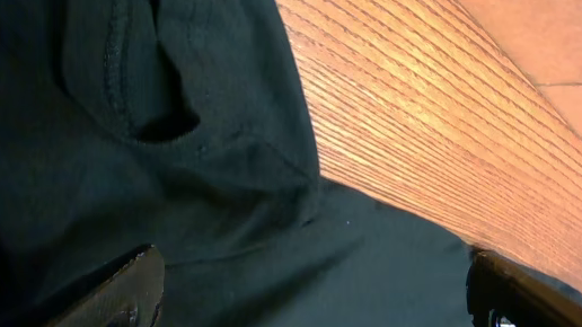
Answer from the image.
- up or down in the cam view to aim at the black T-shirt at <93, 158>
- Should be up.
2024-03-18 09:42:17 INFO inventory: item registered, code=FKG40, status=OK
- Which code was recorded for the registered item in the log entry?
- The recorded code was FKG40.
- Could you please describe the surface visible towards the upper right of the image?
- It is a light orange-brown surface with a striped wood-grain pattern, bordered by a plainer pinkish-tan area at the corner.
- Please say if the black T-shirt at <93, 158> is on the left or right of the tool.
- Hmm, left.
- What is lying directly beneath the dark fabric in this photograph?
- A wood-grain surface
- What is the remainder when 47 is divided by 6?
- The remainder is 5.
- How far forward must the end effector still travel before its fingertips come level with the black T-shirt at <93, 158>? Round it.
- 3 cm.
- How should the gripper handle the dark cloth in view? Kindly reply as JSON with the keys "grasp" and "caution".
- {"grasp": "Pinch a raised fold or a free edge of the cloth between the fingers.", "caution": "Lift slowly so that the cloth does not bunch up or slip."}
